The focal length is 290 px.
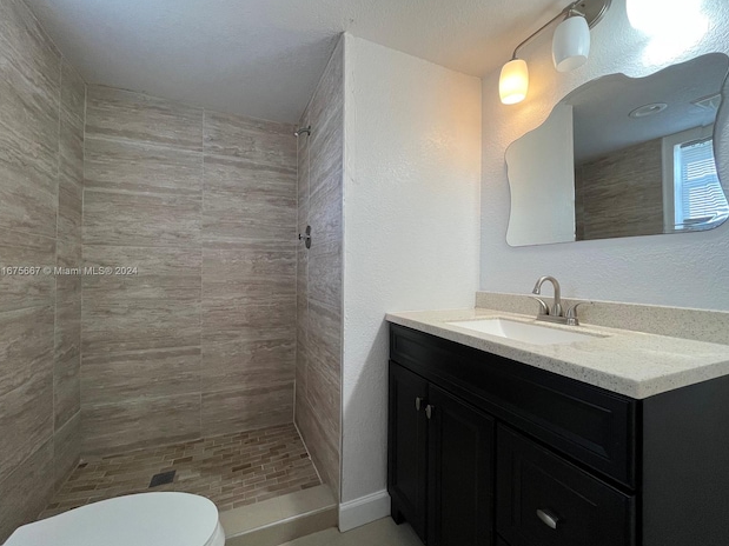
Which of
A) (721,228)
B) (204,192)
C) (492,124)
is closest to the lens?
(721,228)

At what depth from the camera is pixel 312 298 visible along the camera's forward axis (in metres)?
1.69

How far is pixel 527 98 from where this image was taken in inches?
53.3

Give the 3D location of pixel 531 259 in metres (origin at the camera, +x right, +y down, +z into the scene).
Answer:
(0.76, -0.06, 1.33)

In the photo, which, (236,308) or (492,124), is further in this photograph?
(236,308)

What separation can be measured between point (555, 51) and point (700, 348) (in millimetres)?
1095

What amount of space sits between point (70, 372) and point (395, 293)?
5.67 ft

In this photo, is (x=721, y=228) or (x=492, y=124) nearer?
(x=721, y=228)

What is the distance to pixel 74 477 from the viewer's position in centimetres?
148

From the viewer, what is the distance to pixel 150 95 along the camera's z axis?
5.69 feet

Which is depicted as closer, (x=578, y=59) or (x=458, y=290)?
(x=578, y=59)

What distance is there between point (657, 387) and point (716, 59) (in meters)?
0.99

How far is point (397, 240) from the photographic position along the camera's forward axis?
1355mm

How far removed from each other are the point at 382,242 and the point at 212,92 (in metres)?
1.38

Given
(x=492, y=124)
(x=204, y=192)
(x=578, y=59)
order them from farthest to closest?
(x=204, y=192)
(x=492, y=124)
(x=578, y=59)

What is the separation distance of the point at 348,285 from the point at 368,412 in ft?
1.91

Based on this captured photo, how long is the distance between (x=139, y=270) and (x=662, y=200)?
7.97 feet

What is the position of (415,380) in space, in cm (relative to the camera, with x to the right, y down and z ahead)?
(20, 42, 114)

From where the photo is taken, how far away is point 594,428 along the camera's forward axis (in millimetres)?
593

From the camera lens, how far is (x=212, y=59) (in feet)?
4.66

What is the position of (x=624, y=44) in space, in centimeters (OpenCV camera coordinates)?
(92, -81, 103)

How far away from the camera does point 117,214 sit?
1.66 meters

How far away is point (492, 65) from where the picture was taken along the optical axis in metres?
1.46
